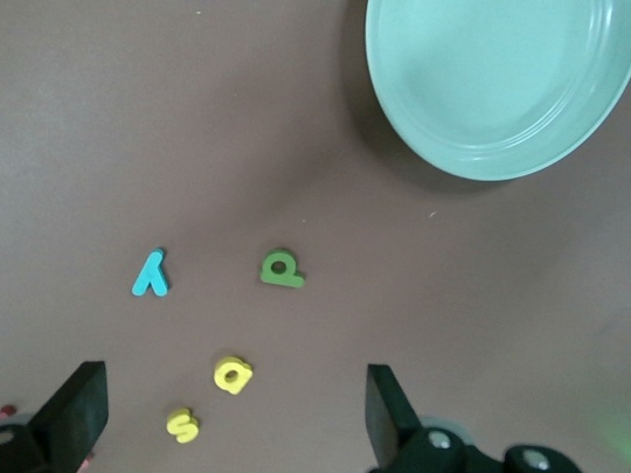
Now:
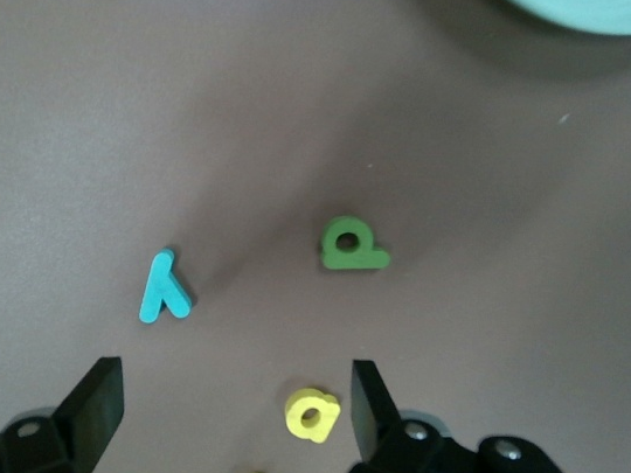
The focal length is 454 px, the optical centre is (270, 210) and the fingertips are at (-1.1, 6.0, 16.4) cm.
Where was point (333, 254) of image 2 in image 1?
[268, 273]
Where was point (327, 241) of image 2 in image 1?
[266, 264]
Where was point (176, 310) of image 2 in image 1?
[157, 291]
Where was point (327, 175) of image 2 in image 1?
[274, 222]
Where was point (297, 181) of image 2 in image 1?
[254, 222]
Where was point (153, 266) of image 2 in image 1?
[148, 259]
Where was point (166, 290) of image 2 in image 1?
[153, 276]
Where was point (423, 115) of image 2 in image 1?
[343, 193]
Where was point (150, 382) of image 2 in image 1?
[129, 335]
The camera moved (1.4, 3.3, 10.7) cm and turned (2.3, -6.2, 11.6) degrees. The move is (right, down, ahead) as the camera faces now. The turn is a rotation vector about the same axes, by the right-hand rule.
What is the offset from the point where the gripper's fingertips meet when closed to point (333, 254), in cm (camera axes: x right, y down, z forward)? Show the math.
In image 1: (268, 273)
Lens distortion: small
Corrected for the turn = (268, 273) rotated by (-2.3, 6.2, -11.6) degrees = (332, 286)
Parallax in y = 286 - 254 = 32 px
Pixels from centre = 286 - 210 = 76 px
Depth = (focal length · move down - pixels from centre · move ahead) / parallax = (454 · 3.3 - 76 · 10.7) / 32 = (1498.2 - 813.2) / 32 = 685 / 32 = 21.4 cm
Right of the camera = (x - centre x) · depth / focal length = (333 - 270) · 21.4 / 454 = 3.0 cm
Down from the camera = (y - centre y) · depth / focal length = (254 - 210) · 21.4 / 454 = 2.1 cm
From the fingertips = (right, down, depth) - fingertips = (3.0, 2.1, 21.4) - (-1.1, 6.0, 16.4) = (4.1, -3.9, 5.0) cm
Between the fingers? no
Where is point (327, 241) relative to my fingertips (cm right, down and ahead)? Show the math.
In image 1: (266, 264)
Lens distortion: small
Corrected for the turn = (266, 264) rotated by (-2.3, 6.2, -11.6) degrees = (328, 278)
Parallax in y = 278 - 241 = 37 px
Pixels from centre = 278 - 210 = 68 px
Depth = (focal length · move down - pixels from centre · move ahead) / parallax = (454 · 3.3 - 68 · 10.7) / 37 = (1498.2 - 727.6) / 37 = 770.6 / 37 = 20.8 cm
Right of the camera = (x - centre x) · depth / focal length = (327 - 270) · 20.8 / 454 = 2.6 cm
Down from the camera = (y - centre y) · depth / focal length = (241 - 210) · 20.8 / 454 = 1.4 cm
From the fingertips = (right, down, depth) - fingertips = (2.6, 1.4, 20.8) - (-1.1, 6.0, 16.4) = (3.7, -4.6, 4.4) cm
Between the fingers? no
